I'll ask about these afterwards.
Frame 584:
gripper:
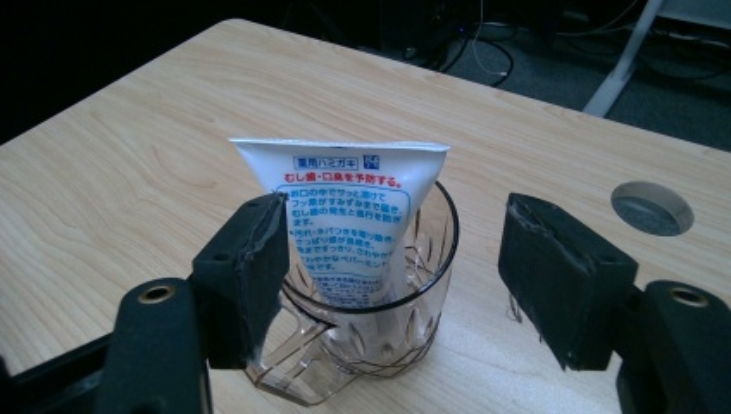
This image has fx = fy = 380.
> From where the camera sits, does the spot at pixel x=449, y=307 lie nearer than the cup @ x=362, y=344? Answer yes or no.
No.
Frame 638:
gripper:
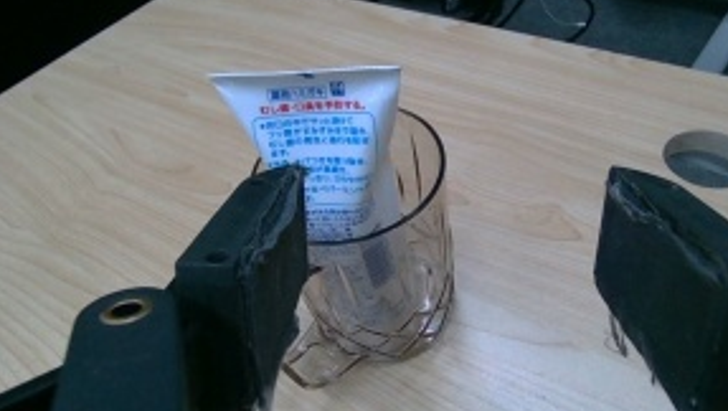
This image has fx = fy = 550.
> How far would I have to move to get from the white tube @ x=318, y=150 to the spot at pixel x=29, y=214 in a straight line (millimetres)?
I'd say 299mm.
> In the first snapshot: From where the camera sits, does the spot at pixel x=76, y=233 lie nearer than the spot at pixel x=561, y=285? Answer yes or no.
No.
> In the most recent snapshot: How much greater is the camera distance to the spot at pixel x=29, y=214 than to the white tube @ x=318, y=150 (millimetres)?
Around 209mm deeper.
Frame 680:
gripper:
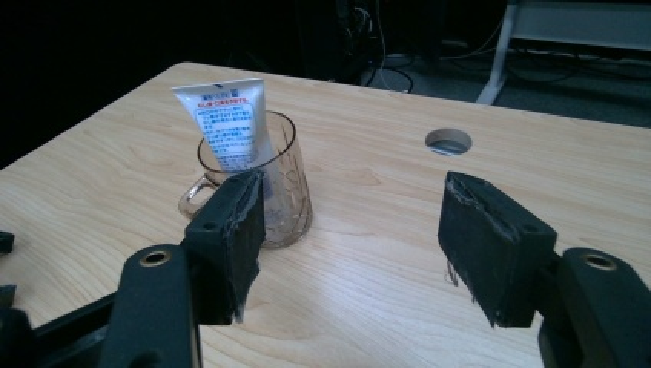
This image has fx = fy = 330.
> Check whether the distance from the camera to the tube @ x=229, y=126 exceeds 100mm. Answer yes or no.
Yes.
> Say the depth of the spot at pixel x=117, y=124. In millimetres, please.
Approximately 512mm.
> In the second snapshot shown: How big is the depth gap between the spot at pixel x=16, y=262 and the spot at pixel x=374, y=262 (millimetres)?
Estimated 164mm.
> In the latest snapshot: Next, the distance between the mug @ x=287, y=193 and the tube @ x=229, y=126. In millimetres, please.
That's roughly 69mm.
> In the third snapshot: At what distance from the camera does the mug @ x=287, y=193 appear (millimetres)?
260mm or so.
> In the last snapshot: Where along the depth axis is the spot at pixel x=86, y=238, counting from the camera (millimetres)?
347mm or so.
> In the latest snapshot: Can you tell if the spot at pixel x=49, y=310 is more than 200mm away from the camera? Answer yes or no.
Yes.
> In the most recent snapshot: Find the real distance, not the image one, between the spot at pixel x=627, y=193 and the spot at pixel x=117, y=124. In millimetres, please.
Just about 633mm.
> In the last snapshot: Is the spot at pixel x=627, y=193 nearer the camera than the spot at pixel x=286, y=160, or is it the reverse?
The spot at pixel x=286, y=160 is nearer.
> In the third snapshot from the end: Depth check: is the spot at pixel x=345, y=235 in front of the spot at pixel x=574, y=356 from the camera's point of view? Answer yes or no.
No.
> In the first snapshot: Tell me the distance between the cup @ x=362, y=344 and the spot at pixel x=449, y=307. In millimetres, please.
90mm
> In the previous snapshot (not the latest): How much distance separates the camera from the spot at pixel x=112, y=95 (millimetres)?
479mm, roughly.
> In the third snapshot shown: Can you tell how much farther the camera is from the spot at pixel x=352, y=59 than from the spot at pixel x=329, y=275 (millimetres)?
I'd say 1480mm.
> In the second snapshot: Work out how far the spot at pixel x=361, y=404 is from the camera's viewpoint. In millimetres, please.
Maybe 255mm.
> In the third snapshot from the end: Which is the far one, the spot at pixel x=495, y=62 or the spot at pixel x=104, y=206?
The spot at pixel x=495, y=62, I'd say.
